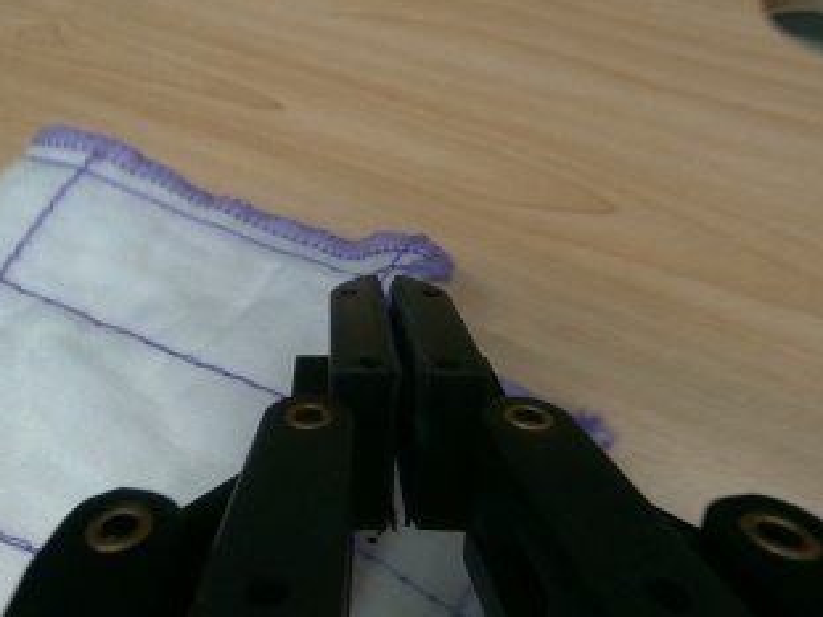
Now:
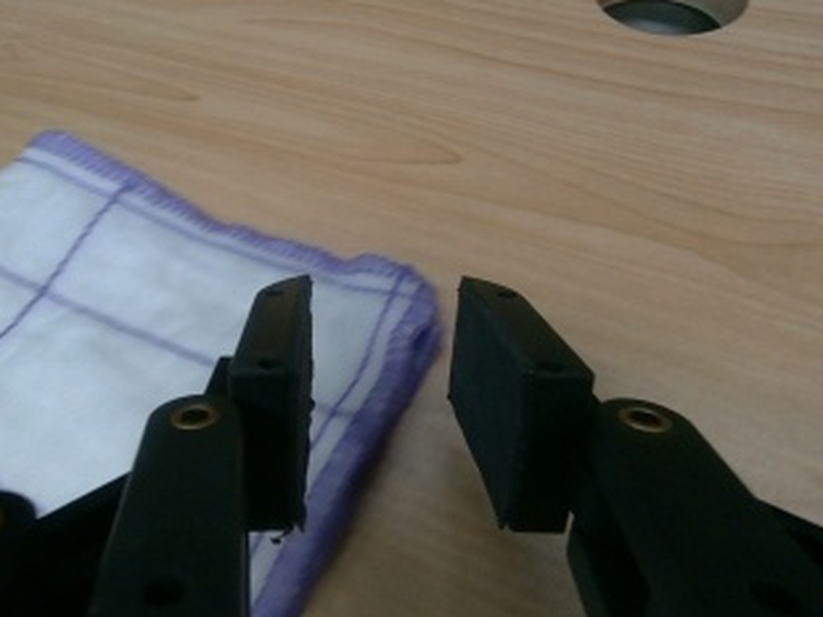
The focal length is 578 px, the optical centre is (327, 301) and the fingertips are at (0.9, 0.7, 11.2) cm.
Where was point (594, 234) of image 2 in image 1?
[796, 321]
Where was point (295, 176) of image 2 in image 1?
[408, 215]
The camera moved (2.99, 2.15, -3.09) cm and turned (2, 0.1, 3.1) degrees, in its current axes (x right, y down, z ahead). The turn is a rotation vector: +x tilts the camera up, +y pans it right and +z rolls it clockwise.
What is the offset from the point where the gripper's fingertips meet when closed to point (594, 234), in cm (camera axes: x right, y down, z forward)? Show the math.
In image 1: (796, 321)
Lens distortion: small
Corrected for the turn = (796, 321) rotated by (-2, -0.1, -3.1) degrees = (796, 316)
Parallax in x = 796 - 594 = 202 px
Pixels from centre = 796 - 327 = 469 px
Depth = (focal length * move right - pixels from centre * move ahead) / parallax = (578 * 2.99 - 469 * (-3.09)) / 202 = (1728.22 - (-1449.21)) / 202 = 3177.43 / 202 = 15.7 cm
Right of the camera = (x - centre x) * depth / focal length = (594 - 327) * 15.7 / 578 = 7.3 cm
Down from the camera = (y - centre y) * depth / focal length = (234 - 301) * 15.7 / 578 = -1.8 cm
Offset = (right, down, depth) - fingertips = (7.3, -1.8, 15.7) - (0.9, 0.7, 11.2) = (6.4, -2.5, 4.5) cm
Between the fingers? no
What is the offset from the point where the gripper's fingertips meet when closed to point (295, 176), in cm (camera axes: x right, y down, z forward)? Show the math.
In image 1: (408, 215)
Lens distortion: small
Corrected for the turn = (408, 215) rotated by (-2, -0.1, -3.1) degrees = (402, 231)
Parallax in x = 402 - 295 = 107 px
Pixels from centre = 402 - 327 = 75 px
Depth = (focal length * move right - pixels from centre * move ahead) / parallax = (578 * 2.99 - 75 * (-3.09)) / 107 = (1728.22 - (-231.75)) / 107 = 1959.97 / 107 = 18.3 cm
Right of the camera = (x - centre x) * depth / focal length = (295 - 327) * 18.3 / 578 = -1.0 cm
Down from the camera = (y - centre y) * depth / focal length = (176 - 301) * 18.3 / 578 = -4.0 cm
Offset = (right, down, depth) - fingertips = (-1.0, -4.0, 18.3) - (0.9, 0.7, 11.2) = (-1.9, -4.7, 7.1) cm
Between the fingers? no
